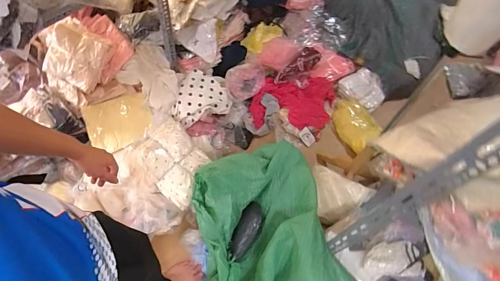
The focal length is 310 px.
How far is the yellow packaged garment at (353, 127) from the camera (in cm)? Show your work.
Endpoints: (335, 101), (370, 144)
Physical span ≈ 28.6 cm
Apparent span = √((370 - 335)² + (144 - 101)²) = 55 px
Distance = focal length · physical span / apparent span = 310 · 28.6 / 55 = 161.2 cm
